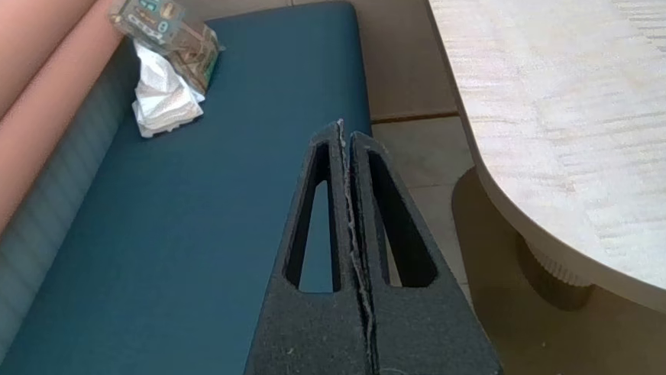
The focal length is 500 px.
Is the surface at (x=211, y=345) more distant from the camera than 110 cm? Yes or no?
No.
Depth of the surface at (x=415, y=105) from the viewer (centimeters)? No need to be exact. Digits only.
174
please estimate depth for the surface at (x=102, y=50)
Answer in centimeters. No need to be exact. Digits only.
91
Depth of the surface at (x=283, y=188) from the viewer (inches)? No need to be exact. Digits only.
34
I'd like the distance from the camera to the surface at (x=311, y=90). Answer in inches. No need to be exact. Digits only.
42
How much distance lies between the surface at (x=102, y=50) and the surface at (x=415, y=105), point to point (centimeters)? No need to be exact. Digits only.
110
